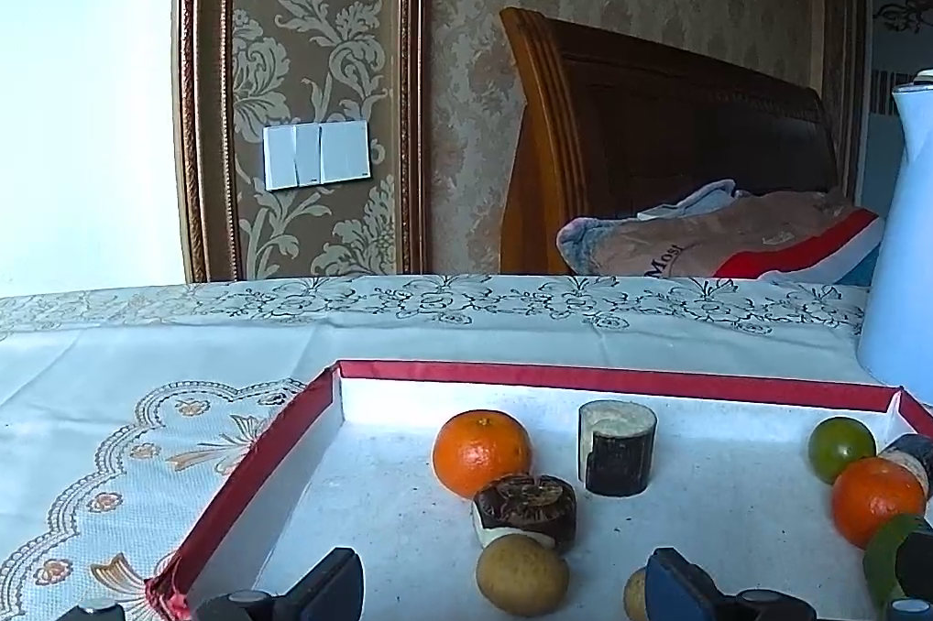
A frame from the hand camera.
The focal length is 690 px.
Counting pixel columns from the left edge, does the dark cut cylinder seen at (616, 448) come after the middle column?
yes
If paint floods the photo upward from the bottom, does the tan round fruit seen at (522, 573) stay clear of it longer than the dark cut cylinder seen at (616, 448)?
no
